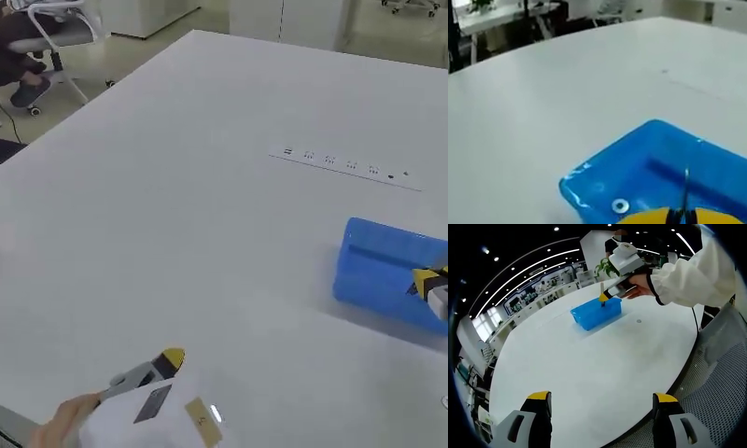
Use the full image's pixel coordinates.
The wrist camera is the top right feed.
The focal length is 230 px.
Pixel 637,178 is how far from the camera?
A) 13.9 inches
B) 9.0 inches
B)
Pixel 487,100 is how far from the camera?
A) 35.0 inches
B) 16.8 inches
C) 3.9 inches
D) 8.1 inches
B)
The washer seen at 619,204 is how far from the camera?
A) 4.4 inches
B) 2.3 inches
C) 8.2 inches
C)
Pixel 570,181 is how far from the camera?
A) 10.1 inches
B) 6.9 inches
B)
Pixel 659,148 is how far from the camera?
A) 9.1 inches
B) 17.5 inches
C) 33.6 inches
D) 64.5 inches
A)
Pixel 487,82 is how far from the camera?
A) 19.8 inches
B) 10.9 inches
A)
